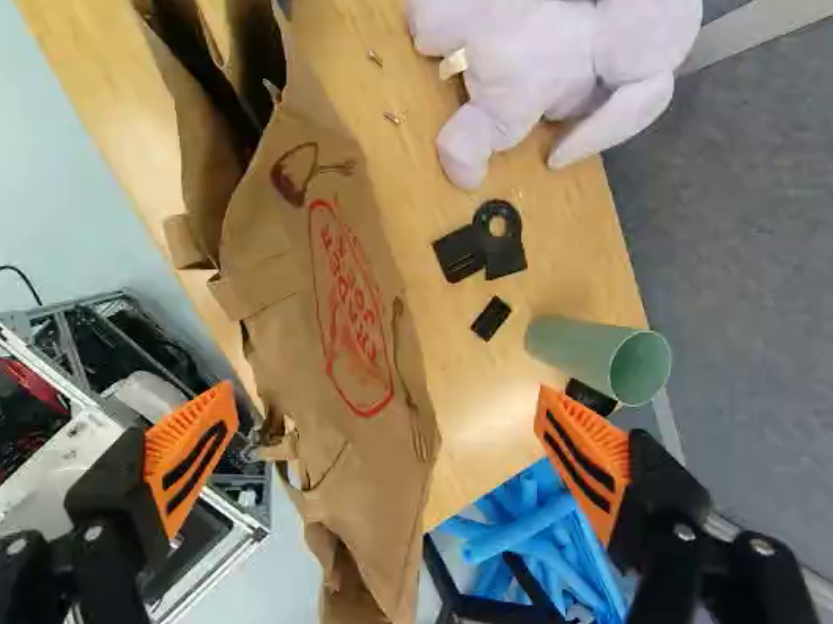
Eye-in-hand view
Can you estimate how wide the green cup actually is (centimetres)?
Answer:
7.6
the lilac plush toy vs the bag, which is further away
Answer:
lilac plush toy
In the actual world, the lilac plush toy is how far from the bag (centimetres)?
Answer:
34.9
